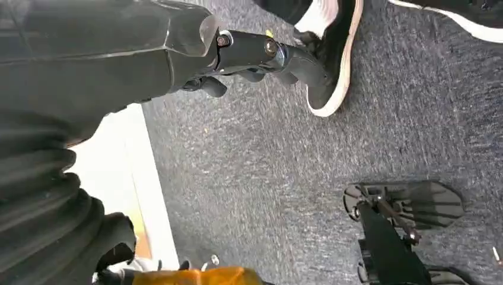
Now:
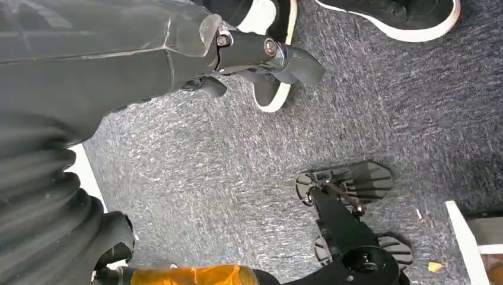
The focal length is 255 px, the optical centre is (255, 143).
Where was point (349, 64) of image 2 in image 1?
[419, 68]
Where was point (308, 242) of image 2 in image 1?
[351, 259]
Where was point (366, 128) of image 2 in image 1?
[434, 143]
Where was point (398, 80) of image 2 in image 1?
[484, 89]
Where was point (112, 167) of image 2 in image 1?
[170, 155]
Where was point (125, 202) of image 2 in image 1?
[178, 189]
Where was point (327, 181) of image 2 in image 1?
[378, 198]
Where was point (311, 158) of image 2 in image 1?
[364, 169]
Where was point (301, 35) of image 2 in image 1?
[365, 35]
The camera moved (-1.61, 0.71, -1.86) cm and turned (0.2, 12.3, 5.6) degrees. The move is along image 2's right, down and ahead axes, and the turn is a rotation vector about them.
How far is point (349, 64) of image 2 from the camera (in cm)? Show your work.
In image 1: (419, 68)
Lens distortion: small
Corrected for the turn = (419, 68) rotated by (-0.2, -12.3, -5.6) degrees = (343, 65)
Parallax in x = 343 − 349 = -6 px, too small to triangulate
Depth by eye ≈ 57.2 cm
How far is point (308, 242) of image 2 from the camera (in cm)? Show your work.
In image 1: (351, 259)
Lens distortion: small
Corrected for the turn = (351, 259) rotated by (-0.2, -12.3, -5.6) degrees = (303, 246)
Parallax in x = 303 − 308 = -5 px, too small to triangulate
Depth by eye ≈ 73.7 cm
